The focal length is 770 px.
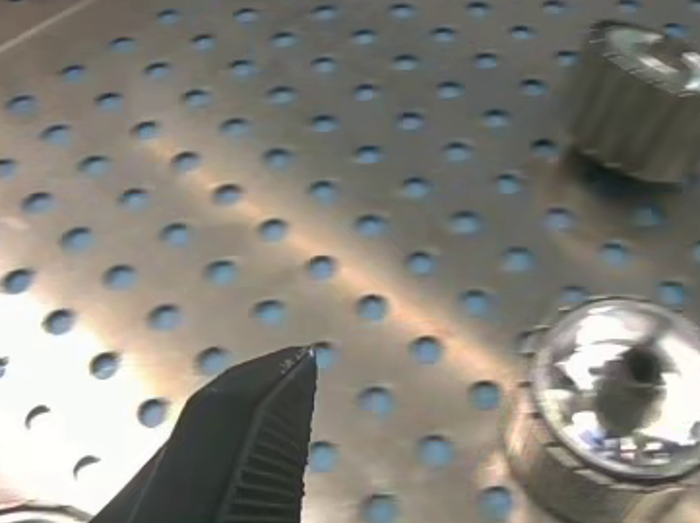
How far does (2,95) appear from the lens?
0.696ft

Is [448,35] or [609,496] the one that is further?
[448,35]

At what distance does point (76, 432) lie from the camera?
157 mm

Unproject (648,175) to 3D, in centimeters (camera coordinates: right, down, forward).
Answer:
(7.0, -2.0, 17.6)

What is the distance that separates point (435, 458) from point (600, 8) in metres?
0.150

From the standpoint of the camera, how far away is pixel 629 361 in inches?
4.98

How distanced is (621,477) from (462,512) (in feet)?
0.113

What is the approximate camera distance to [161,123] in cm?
20.4

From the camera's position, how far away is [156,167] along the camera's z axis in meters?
0.196

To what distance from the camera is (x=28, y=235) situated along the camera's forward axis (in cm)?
18.6

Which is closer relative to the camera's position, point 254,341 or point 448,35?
point 254,341

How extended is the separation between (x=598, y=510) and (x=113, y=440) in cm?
9.4

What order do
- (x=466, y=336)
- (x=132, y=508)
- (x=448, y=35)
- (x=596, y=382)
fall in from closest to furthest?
(x=132, y=508), (x=596, y=382), (x=466, y=336), (x=448, y=35)

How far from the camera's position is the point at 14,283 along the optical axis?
0.587 feet

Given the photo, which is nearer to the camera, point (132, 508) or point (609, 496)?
point (132, 508)

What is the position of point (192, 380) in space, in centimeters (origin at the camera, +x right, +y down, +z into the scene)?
(-3.2, 2.5, 16.3)

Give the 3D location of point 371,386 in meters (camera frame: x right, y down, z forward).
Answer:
(0.005, 0.026, 0.160)

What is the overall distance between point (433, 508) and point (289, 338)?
4.8cm

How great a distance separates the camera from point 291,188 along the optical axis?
0.627 ft

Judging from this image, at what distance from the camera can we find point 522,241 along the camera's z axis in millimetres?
180

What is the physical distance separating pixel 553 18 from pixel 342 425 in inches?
5.52

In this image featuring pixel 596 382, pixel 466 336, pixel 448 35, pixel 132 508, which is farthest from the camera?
pixel 448 35

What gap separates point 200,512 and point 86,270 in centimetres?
12.5
